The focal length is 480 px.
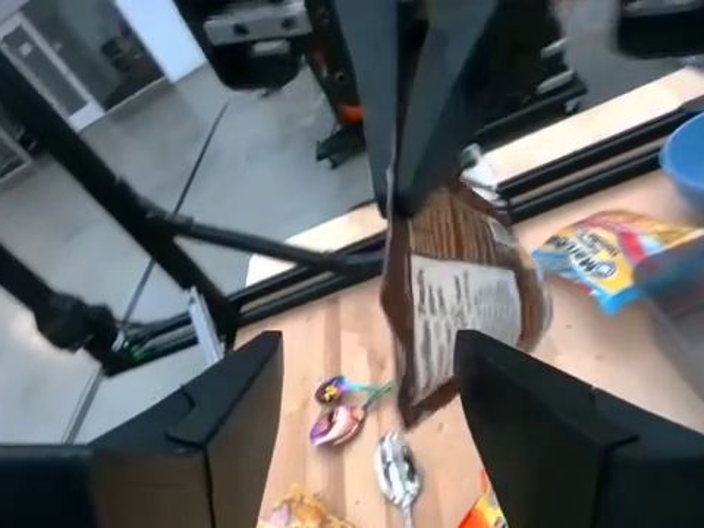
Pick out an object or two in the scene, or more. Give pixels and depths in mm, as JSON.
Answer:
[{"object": "crinkled brown packet", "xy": [451, 299], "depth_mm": 130}]

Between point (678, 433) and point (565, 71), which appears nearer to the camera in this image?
point (678, 433)

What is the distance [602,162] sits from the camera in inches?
24.86

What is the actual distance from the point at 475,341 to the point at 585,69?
2.654m

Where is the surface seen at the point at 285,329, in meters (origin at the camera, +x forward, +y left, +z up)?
(0.698, 0.100, -0.097)

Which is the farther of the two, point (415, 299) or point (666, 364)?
point (666, 364)

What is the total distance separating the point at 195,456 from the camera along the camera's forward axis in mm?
55

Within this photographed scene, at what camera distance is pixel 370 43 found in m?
0.141

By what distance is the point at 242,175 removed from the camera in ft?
10.622

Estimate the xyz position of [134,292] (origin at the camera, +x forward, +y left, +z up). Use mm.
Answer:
(2596, 1233, -162)

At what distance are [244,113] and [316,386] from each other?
3890mm

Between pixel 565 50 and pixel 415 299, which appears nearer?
pixel 415 299

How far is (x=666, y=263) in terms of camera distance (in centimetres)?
43.2

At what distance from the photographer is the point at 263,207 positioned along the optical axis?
2756mm

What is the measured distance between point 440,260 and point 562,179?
22.71 inches

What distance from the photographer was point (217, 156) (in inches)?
146.14

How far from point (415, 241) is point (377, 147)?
2.9 centimetres

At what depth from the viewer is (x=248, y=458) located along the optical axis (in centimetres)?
7.8
